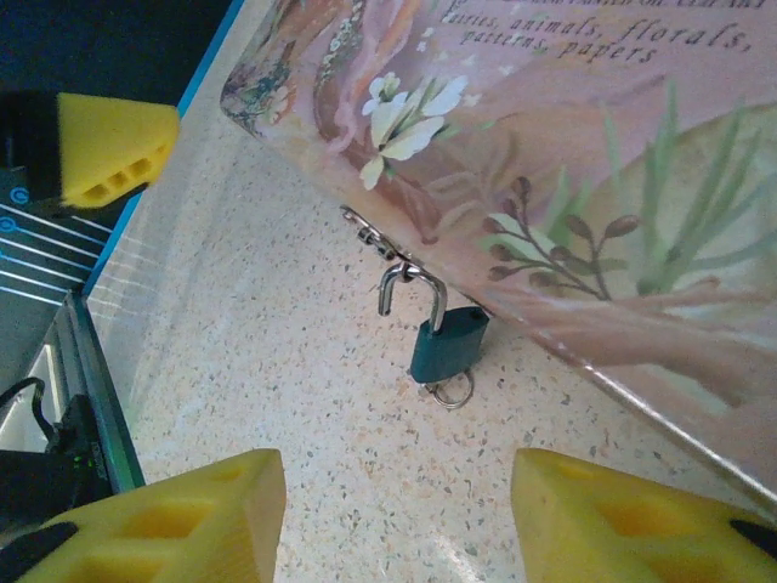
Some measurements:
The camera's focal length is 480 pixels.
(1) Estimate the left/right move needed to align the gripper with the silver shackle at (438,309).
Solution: Right 1.4 cm
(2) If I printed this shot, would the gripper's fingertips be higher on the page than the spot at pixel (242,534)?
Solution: Yes
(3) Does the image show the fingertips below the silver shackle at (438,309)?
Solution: Yes
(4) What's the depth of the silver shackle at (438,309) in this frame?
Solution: 15.2 cm
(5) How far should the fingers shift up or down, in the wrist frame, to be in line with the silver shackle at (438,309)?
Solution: Up 0.1 cm
